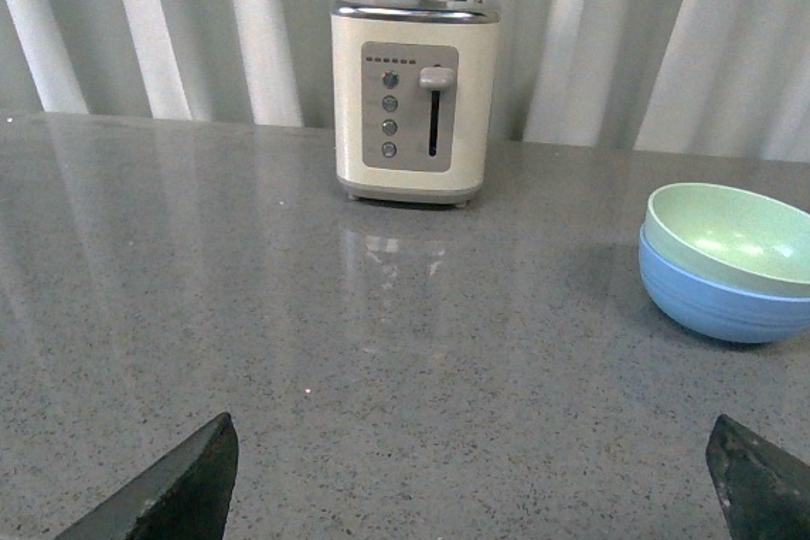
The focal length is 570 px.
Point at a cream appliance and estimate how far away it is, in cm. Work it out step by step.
Location: (412, 48)
Endpoints: (334, 91), (490, 99)
Span in pixels = √((490 − 334)² + (99 − 91)²) = 156 px
Real span ≈ 14.2 cm
Distance from the camera = focal length × real span / span in pixels = 570 × 14.2 / 156 = 51.9 cm
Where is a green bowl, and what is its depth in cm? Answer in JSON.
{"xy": [752, 243], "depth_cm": 43.4}
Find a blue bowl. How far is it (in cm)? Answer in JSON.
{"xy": [718, 311], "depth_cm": 36.1}
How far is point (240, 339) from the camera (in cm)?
37.7
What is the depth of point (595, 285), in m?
0.455
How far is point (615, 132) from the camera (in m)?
0.798
